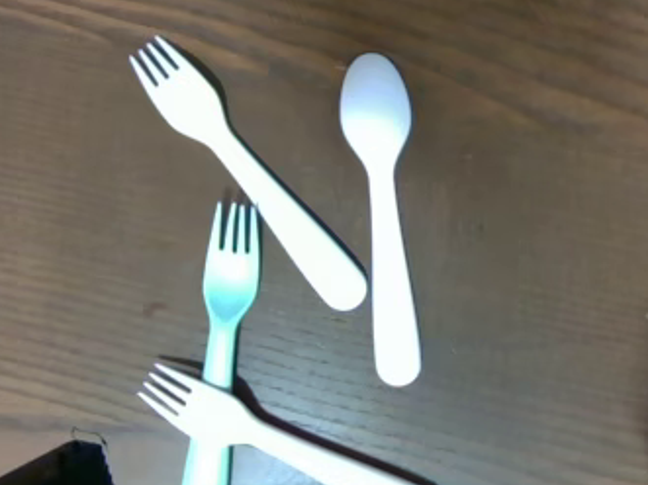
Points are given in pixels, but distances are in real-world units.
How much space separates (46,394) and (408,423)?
17.7cm

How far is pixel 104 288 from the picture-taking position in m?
0.322

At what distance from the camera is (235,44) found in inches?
12.43

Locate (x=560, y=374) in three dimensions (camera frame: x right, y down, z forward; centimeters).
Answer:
(11.8, 6.6, 30.5)

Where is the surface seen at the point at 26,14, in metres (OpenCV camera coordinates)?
(-0.141, -0.109, 0.324)

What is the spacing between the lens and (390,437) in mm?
311

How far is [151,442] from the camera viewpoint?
0.320 meters

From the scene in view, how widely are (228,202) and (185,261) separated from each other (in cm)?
3.5

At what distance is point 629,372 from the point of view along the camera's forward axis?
11.89 inches

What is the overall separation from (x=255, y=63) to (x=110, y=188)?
93 mm

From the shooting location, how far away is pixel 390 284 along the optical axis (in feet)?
1.012

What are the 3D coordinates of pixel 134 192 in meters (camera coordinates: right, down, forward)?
(-0.091, -0.024, 0.320)

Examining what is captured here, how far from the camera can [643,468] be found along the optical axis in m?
0.302

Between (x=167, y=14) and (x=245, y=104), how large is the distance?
2.25 inches

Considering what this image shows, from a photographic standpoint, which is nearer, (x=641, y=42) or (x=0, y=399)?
(x=641, y=42)

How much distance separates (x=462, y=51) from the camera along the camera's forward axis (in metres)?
0.307

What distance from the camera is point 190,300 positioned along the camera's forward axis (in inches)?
12.53

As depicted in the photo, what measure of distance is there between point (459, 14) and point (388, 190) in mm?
93

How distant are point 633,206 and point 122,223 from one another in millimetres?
251
